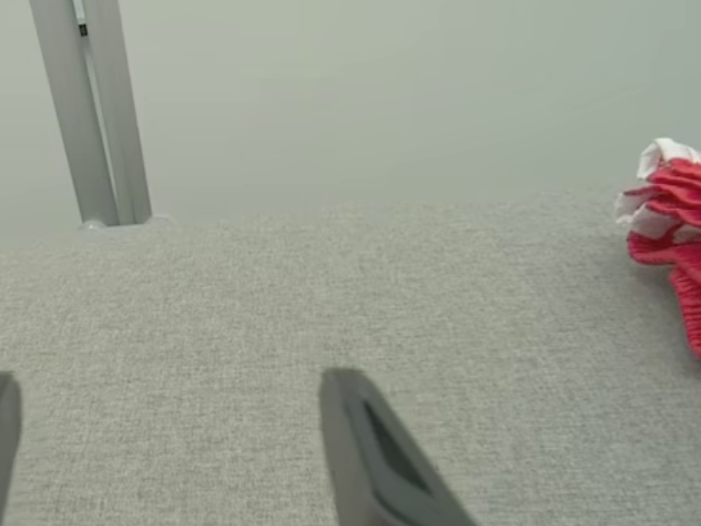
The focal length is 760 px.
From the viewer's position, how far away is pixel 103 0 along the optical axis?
25.36 inches

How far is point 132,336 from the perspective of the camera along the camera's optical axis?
0.312m

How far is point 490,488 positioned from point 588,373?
70 millimetres

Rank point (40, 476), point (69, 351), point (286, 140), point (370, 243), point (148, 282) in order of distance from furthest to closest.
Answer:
point (286, 140) > point (370, 243) > point (148, 282) > point (69, 351) > point (40, 476)

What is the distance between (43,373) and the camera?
287 millimetres

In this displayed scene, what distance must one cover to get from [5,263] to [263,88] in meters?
0.358

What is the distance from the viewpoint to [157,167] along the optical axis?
28.40 inches

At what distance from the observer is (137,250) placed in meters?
0.403

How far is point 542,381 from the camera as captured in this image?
0.290 m

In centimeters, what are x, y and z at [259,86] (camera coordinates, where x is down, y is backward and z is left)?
(-15.7, -69.6, 8.1)

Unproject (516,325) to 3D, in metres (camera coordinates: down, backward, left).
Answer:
(0.025, -0.321, -0.062)

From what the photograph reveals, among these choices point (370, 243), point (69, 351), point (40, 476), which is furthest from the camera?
point (370, 243)

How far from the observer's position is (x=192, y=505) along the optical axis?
0.230 metres

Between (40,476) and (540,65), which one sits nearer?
(40,476)

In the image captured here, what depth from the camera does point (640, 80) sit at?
743 mm

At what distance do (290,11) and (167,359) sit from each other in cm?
45.1

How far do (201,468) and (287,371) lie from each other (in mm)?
59

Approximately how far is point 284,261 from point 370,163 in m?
0.381

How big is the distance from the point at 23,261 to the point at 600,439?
0.291m

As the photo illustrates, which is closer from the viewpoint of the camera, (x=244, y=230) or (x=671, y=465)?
(x=671, y=465)

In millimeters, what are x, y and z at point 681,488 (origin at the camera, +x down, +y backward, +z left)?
(67, -247, -94)

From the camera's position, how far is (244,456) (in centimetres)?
25.0
